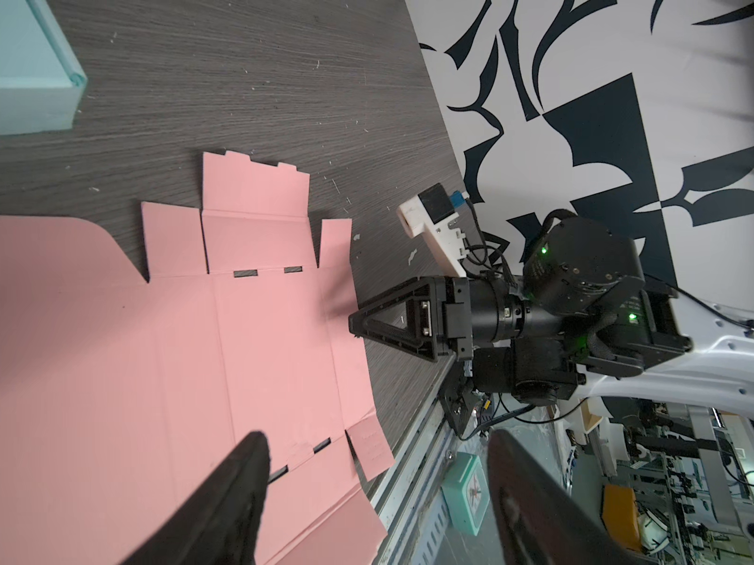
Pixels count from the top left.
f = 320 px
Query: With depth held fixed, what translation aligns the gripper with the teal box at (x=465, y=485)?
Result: 4.3 inches to the right, then 11.4 inches down
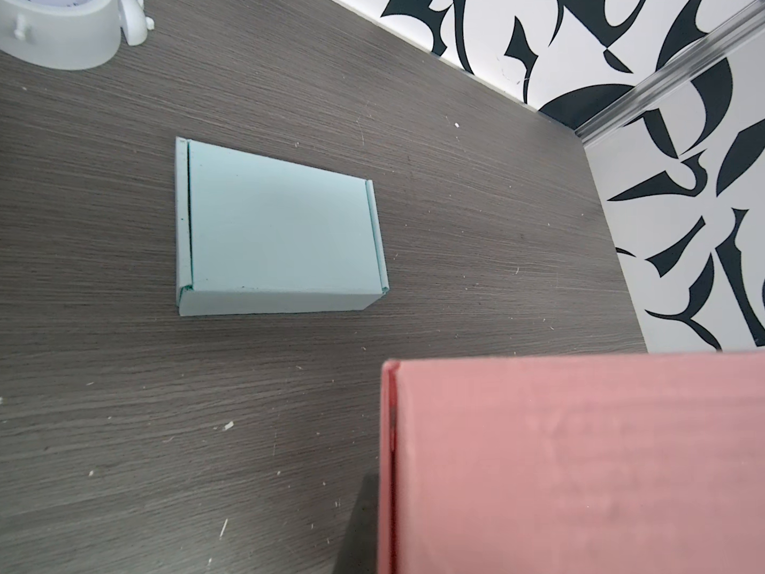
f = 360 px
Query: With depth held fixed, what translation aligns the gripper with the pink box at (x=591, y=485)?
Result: 1.3 inches to the right, then 1.3 inches up
